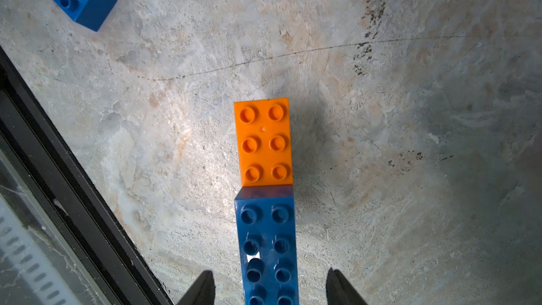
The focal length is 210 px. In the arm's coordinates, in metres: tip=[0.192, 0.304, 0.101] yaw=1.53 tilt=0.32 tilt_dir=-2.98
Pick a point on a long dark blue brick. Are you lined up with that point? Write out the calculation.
Long dark blue brick: at (267, 237)
Spot straight below the gripper: (267, 258)
Gap right in the picture ≈ 0.000 m
Gap up in the picture ≈ 0.011 m
Picture right, in the arm's axes = (cos(yaw), sin(yaw)) = (cos(1.53), sin(1.53)) = (0.041, 0.999)
Picture up, in the arm's axes = (-sin(yaw), cos(yaw)) = (-0.999, 0.041)
Move = gap right × picture right + gap up × picture up = 0.000 × (0.041, 0.999) + 0.011 × (-0.999, 0.041) = (-0.011, 0.000) m
New position = tip + move = (0.192, 0.304) + (-0.011, 0.000) = (0.181, 0.304) m
Distance to move = √((-0.011)² + 0.000²) = 0.011 m
Lined up (within 0.02 m)? 0.011 < 0.02, so yes
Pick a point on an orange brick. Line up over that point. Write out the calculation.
Orange brick: at (264, 141)
Spot straight below the gripper: (267, 258)
Gap right in the picture ≈ -0.003 m
Gap up in the picture ≈ 0.058 m
Picture right, in the arm's axes = (cos(yaw), sin(yaw)) = (cos(1.53), sin(1.53)) = (0.041, 0.999)
Picture up, in the arm's axes = (-sin(yaw), cos(yaw)) = (-0.999, 0.041)
Move = gap right × picture right + gap up × picture up = -0.003 × (0.041, 0.999) + 0.058 × (-0.999, 0.041) = (-0.058, -0.001) m
New position = tip + move = (0.192, 0.304) + (-0.058, -0.001) = (0.134, 0.303) m
Distance to move = √((-0.058)² + (-0.001)²) = 0.058 m
Lined up already (within 0.02 m)? 0.058 ≥ 0.02, so no
